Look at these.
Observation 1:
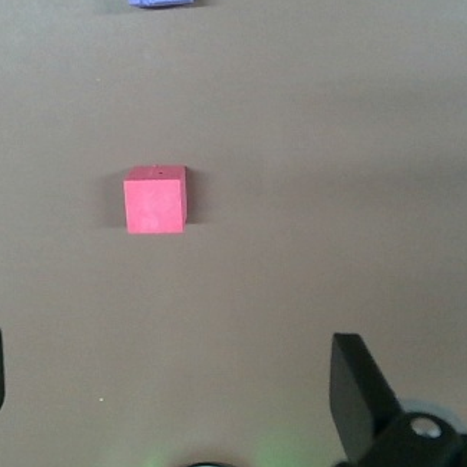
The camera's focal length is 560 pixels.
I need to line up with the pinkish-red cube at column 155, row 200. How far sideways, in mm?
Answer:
Left: 40 mm.
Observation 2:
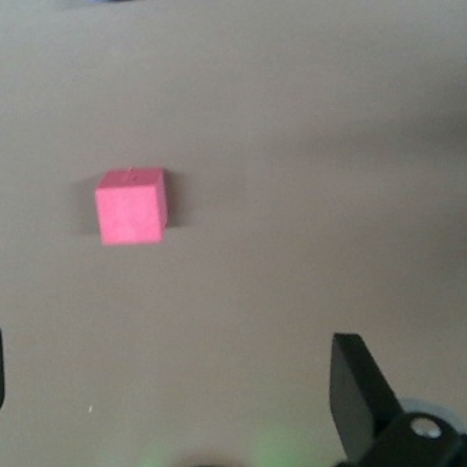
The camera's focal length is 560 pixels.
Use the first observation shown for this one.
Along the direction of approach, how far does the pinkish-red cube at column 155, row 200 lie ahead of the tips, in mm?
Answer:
421 mm.
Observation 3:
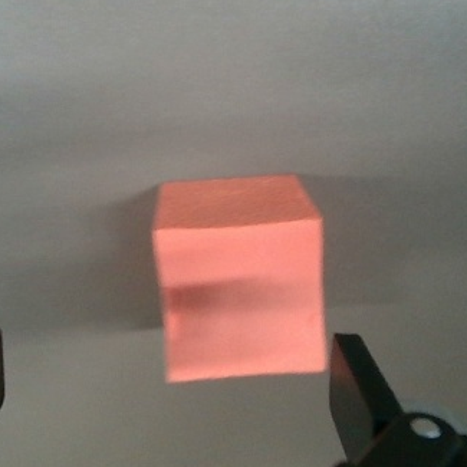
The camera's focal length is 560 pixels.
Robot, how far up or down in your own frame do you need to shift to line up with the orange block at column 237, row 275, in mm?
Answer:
Up: 19 mm.
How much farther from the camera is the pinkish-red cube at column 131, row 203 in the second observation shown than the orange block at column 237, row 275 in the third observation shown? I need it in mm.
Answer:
357 mm.
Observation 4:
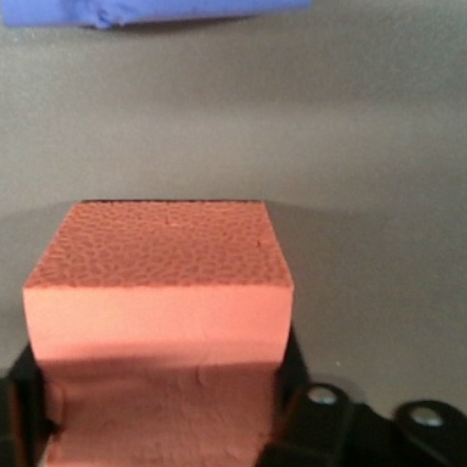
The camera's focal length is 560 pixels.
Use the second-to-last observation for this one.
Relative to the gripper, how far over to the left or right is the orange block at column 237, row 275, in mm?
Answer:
Right: 22 mm.
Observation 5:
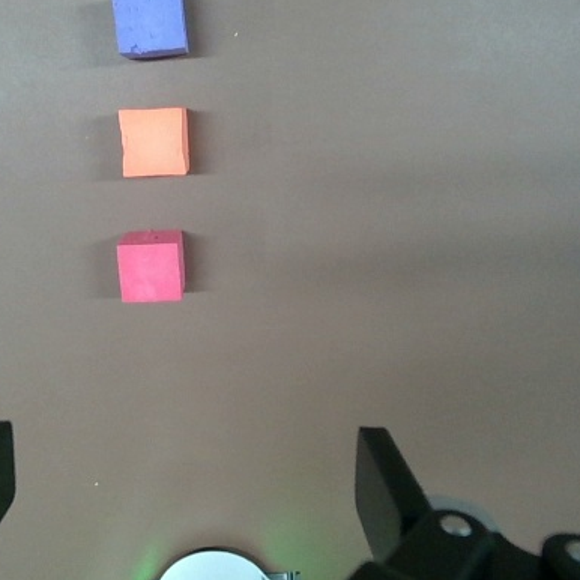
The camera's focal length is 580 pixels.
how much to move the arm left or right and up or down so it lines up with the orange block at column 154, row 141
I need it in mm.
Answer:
Left: 54 mm, then up: 119 mm.
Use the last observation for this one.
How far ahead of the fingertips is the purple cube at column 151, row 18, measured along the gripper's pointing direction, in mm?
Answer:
372 mm.
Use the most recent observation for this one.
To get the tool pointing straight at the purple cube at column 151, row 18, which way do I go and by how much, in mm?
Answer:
Left: 54 mm, then up: 226 mm.
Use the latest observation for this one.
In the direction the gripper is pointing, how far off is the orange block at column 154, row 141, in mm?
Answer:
389 mm.
